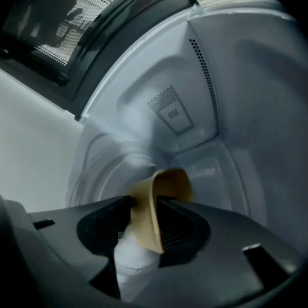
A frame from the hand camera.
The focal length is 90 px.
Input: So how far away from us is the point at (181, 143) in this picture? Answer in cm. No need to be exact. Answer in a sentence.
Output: Along the camera's viewing axis, the point at (181, 143) is 29 centimetres out.
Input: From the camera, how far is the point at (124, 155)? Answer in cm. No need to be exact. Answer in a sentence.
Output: The point at (124, 155) appears at a camera distance of 16 centimetres.
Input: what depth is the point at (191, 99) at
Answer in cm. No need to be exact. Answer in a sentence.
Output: The point at (191, 99) appears at a camera distance of 14 centimetres.
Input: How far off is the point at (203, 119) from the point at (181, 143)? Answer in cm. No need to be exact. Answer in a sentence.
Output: distance from the point at (181, 143) to the point at (203, 119) is roughly 11 centimetres
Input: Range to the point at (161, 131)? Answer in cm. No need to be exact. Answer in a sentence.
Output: From the viewpoint of this photo, the point at (161, 131) is 23 centimetres away.
